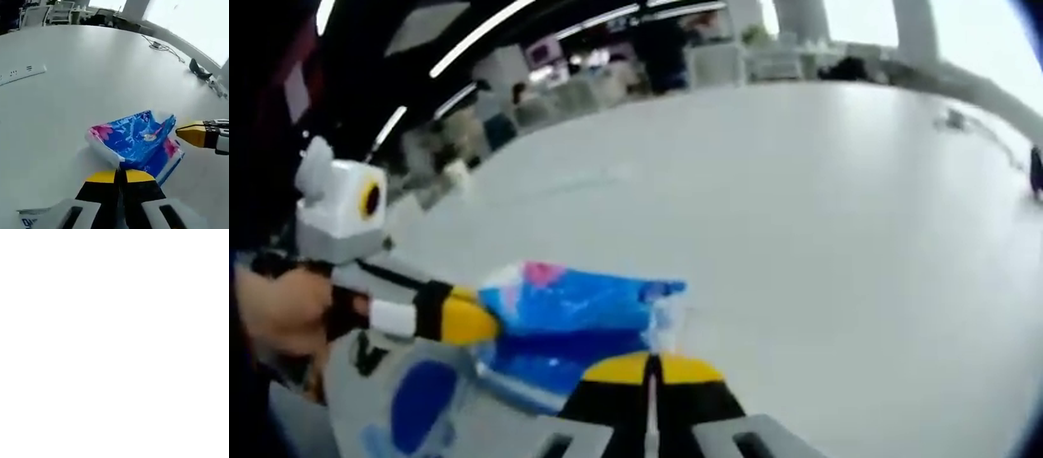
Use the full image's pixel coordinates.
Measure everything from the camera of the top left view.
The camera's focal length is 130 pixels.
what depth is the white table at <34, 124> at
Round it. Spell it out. sixteen centimetres
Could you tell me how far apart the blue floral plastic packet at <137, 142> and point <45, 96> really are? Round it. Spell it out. seventeen centimetres
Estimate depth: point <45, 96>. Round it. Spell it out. twenty centimetres
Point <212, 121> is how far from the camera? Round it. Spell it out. sixteen centimetres
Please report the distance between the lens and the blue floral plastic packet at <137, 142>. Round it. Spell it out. fifteen centimetres
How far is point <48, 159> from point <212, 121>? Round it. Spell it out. twenty-five centimetres
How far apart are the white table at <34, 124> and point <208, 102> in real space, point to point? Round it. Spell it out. fifty-nine centimetres
